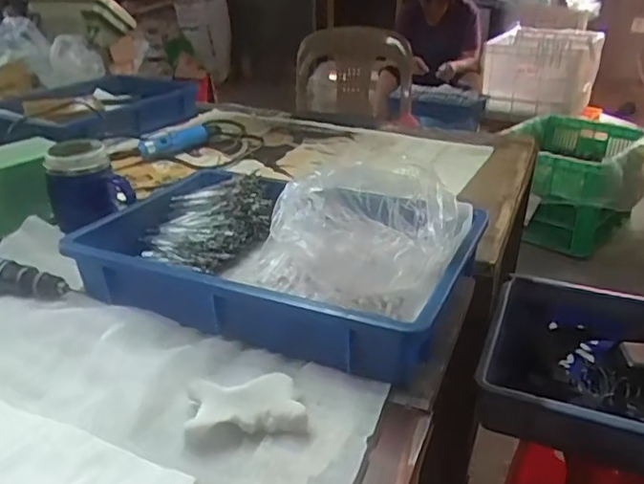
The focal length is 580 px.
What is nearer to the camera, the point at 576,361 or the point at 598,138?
the point at 576,361

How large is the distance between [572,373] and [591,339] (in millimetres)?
61

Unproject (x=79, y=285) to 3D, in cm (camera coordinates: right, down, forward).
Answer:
(-28.3, 5.1, 67.7)

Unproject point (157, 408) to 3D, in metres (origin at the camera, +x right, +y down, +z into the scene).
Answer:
(-0.143, 0.145, 0.502)

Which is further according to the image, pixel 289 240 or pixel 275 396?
pixel 289 240

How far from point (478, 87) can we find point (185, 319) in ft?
8.21

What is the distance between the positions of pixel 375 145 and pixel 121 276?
28.59 inches

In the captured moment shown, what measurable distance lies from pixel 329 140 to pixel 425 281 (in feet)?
2.26

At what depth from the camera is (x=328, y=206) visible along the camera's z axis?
24.08 inches

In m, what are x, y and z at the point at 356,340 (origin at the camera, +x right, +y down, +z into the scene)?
(0.031, 0.088, 0.521)

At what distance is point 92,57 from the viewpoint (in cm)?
141.4

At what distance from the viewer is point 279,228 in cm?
58.2

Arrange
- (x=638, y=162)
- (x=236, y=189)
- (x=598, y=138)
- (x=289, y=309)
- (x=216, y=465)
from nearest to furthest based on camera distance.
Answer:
(x=216, y=465) → (x=289, y=309) → (x=236, y=189) → (x=638, y=162) → (x=598, y=138)

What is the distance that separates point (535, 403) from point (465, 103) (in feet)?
7.20

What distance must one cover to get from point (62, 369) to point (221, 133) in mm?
755

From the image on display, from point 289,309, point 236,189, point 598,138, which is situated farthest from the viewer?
point 598,138

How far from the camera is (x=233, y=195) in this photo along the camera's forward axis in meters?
0.76

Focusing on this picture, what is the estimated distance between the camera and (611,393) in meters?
0.72

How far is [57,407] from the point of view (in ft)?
1.67

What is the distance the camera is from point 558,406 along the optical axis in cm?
64.4

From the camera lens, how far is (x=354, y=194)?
600mm

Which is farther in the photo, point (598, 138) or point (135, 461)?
point (598, 138)

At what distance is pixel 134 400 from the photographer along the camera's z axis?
51.0 cm
